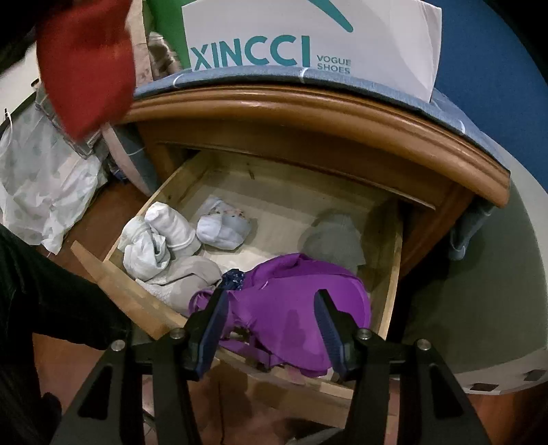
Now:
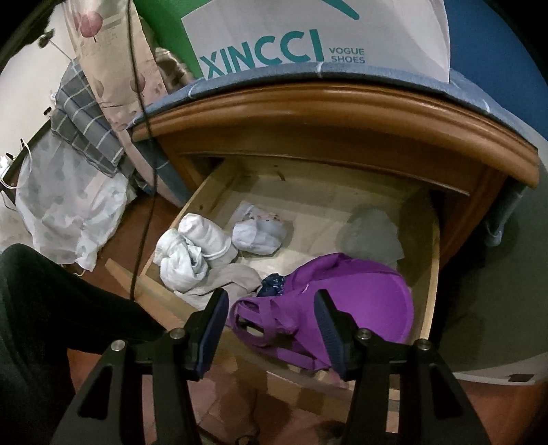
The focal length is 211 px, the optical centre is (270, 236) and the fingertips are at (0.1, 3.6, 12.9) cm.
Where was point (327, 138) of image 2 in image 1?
[301, 141]
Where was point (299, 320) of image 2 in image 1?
[257, 315]
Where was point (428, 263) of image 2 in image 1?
[388, 270]
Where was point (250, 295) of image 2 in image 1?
[210, 288]
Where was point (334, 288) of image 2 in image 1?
[294, 286]
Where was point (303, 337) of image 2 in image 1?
[261, 332]
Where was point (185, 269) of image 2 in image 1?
[148, 257]
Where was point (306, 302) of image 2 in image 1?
[265, 298]
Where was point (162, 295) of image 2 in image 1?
[125, 282]
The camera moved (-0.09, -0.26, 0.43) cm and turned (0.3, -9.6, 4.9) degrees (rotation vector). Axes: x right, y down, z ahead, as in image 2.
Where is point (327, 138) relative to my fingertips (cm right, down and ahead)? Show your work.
Same point in image 1: (301, 141)
Lens distortion: too large to triangulate
Depth ≈ 16.5 cm
Right of the camera ≈ 5.0 cm
Down from the camera ≈ -8.6 cm
From the fingertips = (right, down, depth) - fingertips = (5.0, -8.6, 16.5) - (0.1, 3.6, 12.9) = (4.9, -12.2, 3.6) cm
Is that point where the fingertips would close? no
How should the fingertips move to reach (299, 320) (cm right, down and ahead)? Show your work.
Same point in image 1: (257, 315)
Lens distortion: small
Without the rotation = (257, 315) rotated by (-0.3, 9.6, -4.9) degrees = (299, 316)
Disparity in y = 316 - 320 = -4 px, too small to triangulate
Depth ≈ 17.6 cm
Right of the camera ≈ 2.6 cm
Down from the camera ≈ 7.5 cm
From the fingertips = (right, down, depth) - fingertips = (2.6, 7.5, 17.6) - (0.1, 3.6, 12.9) = (2.5, 3.9, 4.7) cm
Is that point where the fingertips would close? no
